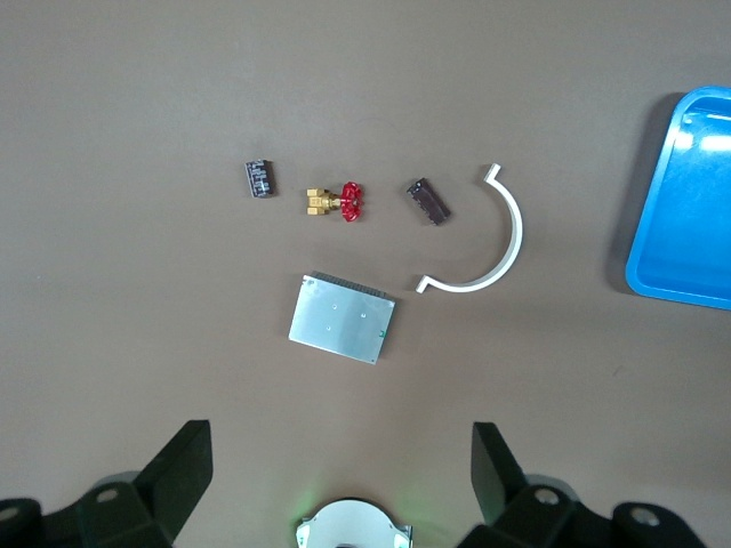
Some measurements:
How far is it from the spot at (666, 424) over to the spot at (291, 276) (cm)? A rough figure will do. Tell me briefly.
Somewhere around 60 centimetres.

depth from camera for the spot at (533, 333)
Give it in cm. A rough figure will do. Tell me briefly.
Estimated at 64 centimetres.

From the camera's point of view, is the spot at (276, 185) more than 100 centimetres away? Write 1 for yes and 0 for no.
0

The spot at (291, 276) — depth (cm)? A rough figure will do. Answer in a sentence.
It's 65 centimetres away.

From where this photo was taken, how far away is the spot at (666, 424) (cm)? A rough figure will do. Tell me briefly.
Depth: 66 centimetres.

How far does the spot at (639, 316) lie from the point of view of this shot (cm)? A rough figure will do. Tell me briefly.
63 centimetres from the camera.

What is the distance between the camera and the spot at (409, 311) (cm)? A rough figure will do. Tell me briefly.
Somewhere near 65 centimetres.

